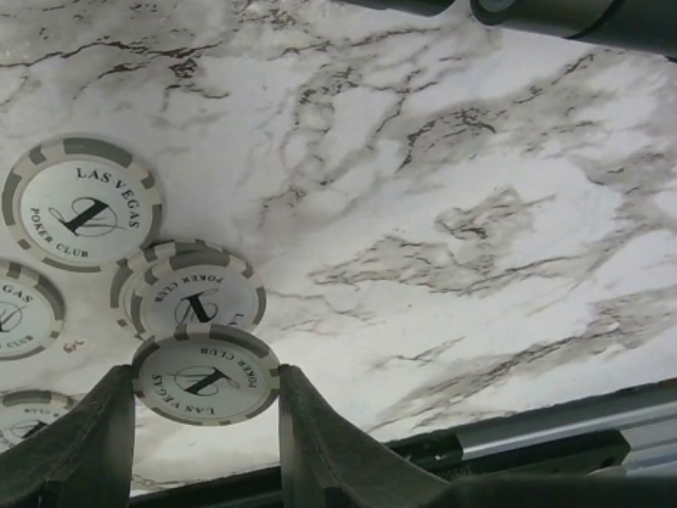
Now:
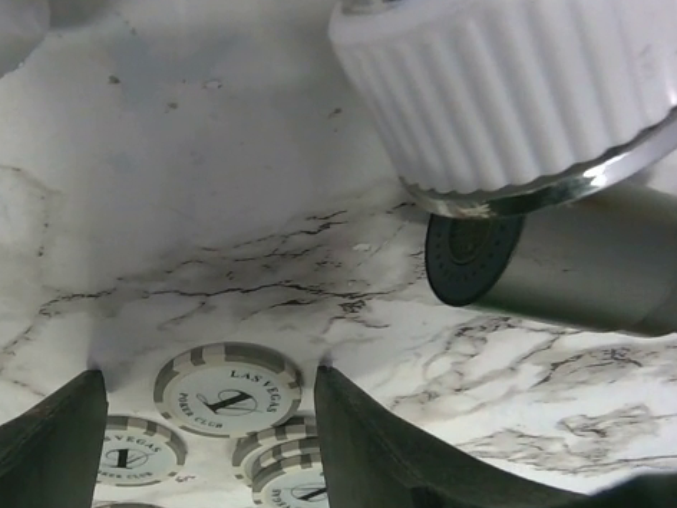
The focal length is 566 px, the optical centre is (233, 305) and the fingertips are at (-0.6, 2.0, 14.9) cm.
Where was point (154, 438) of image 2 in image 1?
[20, 281]
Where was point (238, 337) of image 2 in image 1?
[76, 126]
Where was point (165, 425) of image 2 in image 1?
[30, 265]
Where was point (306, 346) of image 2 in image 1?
[150, 132]
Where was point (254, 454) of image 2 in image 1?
[128, 285]
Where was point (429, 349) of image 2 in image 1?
[279, 125]
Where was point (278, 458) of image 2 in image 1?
[153, 287]
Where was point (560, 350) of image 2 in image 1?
[410, 116]
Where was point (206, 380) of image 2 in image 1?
[53, 185]
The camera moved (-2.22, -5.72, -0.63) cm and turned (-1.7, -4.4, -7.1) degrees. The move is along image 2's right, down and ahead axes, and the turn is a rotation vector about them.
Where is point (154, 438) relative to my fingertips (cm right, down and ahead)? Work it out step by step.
In image 1: (20, 281)
Lens distortion: small
With the camera's turn undone = (20, 281) rotated by (1.7, 4.4, 7.1) degrees = (73, 242)
Shift in y = 242 - 438 = -196 px
Pixels from centre = 242 - 305 = -63 px
Depth = (focal length × move down - pixels from centre × move ahead) / shift = (566 × (-5.72) - (-63) × (-0.63)) / (-196) = (-3237.52 - 39.69) / (-196) = -3277.21 / (-196) = 16.7 cm
Right of the camera = (x - centre x) × depth / focal length = (154 - 233) × 16.7 / 566 = -2.3 cm
Down from the camera = (y - centre y) × depth / focal length = (438 - 305) × 16.7 / 566 = 3.9 cm
From the fingertips = (right, down, depth) - fingertips = (-2.3, 3.9, 16.7) - (-0.6, 2.0, 14.9) = (-1.7, 1.9, 1.8) cm
Between the fingers? no
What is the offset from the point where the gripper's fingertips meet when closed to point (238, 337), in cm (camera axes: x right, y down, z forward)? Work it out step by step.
In image 1: (76, 126)
Lens distortion: small
With the camera's turn undone = (76, 126) rotated by (1.7, 4.4, 7.1) degrees = (144, 95)
Shift in y = 95 - 337 = -242 px
Pixels from centre = 95 - 305 = -210 px
Depth = (focal length × move down - pixels from centre × move ahead) / shift = (566 × (-5.72) - (-210) × (-0.63)) / (-242) = (-3237.52 - 132.3) / (-242) = -3369.82 / (-242) = 13.9 cm
Right of the camera = (x - centre x) × depth / focal length = (238 - 233) × 13.9 / 566 = 0.1 cm
Down from the camera = (y - centre y) × depth / focal length = (337 - 305) × 13.9 / 566 = 0.8 cm
From the fingertips = (right, down, depth) - fingertips = (0.1, 0.8, 13.9) - (-0.6, 2.0, 14.9) = (0.7, -1.2, -1.0) cm
Between the fingers? maybe
